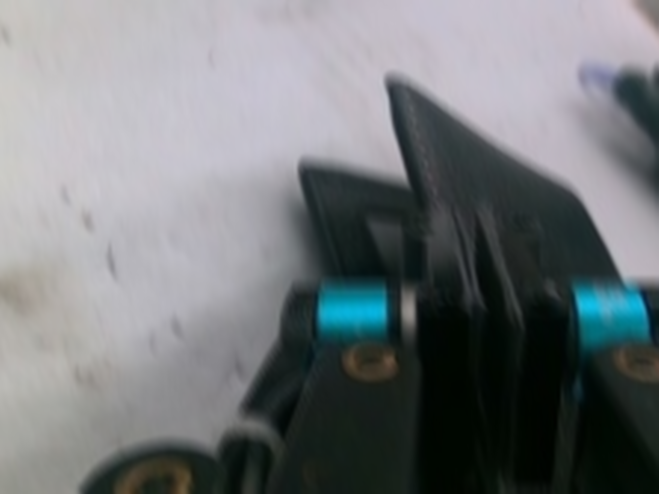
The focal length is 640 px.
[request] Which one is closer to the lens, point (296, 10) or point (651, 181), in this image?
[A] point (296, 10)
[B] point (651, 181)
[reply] A
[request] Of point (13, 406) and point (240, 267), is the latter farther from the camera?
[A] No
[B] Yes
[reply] B
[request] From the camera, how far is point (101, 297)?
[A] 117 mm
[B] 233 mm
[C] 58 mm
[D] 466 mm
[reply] A
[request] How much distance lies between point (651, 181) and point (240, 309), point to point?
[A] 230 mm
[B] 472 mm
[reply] A
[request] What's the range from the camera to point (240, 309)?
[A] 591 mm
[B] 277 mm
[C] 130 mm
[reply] C
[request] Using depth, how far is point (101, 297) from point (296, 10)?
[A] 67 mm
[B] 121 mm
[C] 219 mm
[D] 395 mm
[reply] B
